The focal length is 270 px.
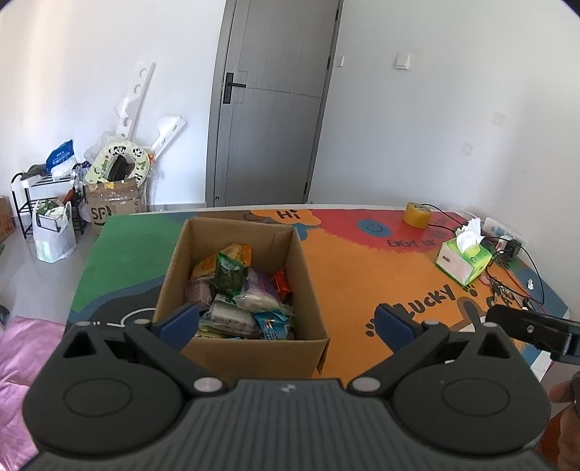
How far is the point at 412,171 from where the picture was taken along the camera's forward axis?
3.755ft

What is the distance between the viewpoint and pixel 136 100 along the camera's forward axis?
52.55 inches

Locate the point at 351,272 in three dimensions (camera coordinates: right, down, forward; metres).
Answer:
(0.113, 0.053, 0.465)

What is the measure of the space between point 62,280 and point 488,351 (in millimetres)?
1761

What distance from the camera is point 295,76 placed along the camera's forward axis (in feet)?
5.464

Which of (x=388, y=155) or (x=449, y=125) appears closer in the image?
(x=449, y=125)

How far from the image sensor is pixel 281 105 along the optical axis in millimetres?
1760

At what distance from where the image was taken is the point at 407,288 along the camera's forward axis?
0.444 meters

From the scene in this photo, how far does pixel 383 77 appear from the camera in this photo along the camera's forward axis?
1.219 meters

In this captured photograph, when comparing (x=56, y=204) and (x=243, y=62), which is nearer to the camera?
(x=56, y=204)

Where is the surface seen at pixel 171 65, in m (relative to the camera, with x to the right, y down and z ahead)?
(-0.745, -1.139, 1.345)

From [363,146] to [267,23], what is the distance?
1095 millimetres

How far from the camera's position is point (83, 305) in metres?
0.291

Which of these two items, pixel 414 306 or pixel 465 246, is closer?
pixel 414 306

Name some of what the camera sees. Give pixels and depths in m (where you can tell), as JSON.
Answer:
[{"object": "carton", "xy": [112, 204], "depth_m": 1.398}, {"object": "cardboard box", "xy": [240, 286]}]

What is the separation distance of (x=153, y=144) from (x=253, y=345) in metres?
1.771

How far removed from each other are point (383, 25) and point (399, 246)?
1401 mm

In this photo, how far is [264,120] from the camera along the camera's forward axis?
1780mm
